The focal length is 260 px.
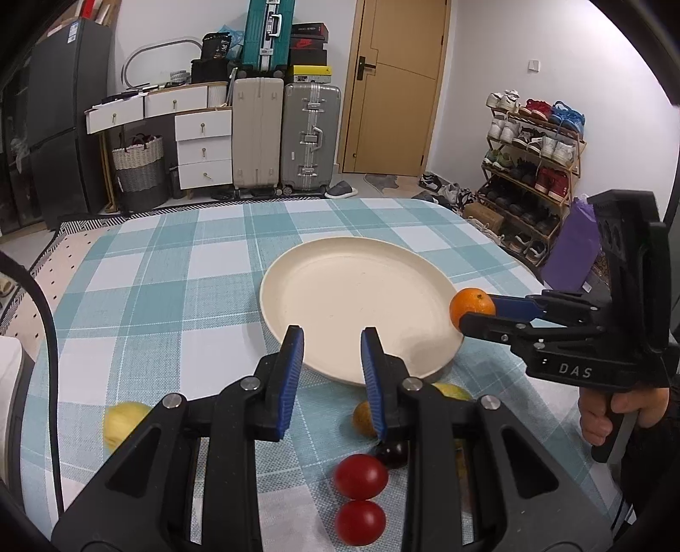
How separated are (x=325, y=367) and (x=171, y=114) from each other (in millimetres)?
2081

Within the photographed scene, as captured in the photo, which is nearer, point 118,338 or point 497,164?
point 118,338

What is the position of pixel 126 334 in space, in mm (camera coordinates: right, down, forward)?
(-236, 79, 222)

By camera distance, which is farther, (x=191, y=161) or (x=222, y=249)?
(x=191, y=161)

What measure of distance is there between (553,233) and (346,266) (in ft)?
6.027

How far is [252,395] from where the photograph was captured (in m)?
0.069

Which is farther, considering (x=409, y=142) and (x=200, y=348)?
(x=409, y=142)

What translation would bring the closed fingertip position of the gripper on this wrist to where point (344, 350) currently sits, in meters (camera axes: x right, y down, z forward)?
(0.011, 0.048, 0.113)

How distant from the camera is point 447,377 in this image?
0.763 feet

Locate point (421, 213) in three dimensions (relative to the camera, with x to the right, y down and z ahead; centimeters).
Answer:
(20.8, -12.2, 58.2)

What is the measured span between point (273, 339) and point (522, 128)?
7.293ft

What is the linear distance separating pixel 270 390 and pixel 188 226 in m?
0.449

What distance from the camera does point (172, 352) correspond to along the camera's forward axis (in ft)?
0.732

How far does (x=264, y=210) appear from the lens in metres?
0.507

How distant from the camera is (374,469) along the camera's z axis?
0.438 ft

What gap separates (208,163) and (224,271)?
1.814 m

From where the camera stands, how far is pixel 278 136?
6.000ft

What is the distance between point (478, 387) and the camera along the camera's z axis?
221 mm

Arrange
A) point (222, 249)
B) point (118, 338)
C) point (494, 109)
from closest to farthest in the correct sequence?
point (118, 338), point (222, 249), point (494, 109)

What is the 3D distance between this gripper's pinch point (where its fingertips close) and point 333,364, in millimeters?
113

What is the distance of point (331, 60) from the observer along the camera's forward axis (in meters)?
2.100

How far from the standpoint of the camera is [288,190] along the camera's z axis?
85.61 inches

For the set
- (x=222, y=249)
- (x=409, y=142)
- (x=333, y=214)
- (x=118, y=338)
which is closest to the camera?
(x=118, y=338)

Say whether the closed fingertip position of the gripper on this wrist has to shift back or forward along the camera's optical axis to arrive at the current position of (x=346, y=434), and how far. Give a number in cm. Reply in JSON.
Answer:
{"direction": "forward", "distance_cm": 5.5}

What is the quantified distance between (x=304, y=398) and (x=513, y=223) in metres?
2.126

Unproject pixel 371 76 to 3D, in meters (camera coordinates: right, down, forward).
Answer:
(0.424, -2.081, 2.294)

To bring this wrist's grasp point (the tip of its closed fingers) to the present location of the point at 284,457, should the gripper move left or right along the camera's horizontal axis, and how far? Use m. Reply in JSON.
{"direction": "left", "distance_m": 0.038}
